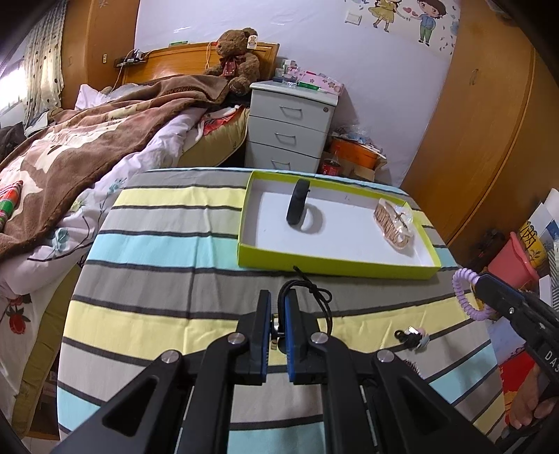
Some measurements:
How much extra distance from the camera does the striped cloth seen at 157,244 have compared with the small charm seen at 414,337 in centimeters? approximately 5.0 cm
Give me the depth of the green tray seen at 335,267. (in centimeters) approximately 22.4 cm
Estimate how far from the lens point 283,407 is. (in centimeters) approximately 14.0 cm
Given point 248,195 and point 166,286, return the one closer to the camera. point 166,286
Could you estimate how far point 355,355 is from the camera in centimeters? approximately 7.2 cm
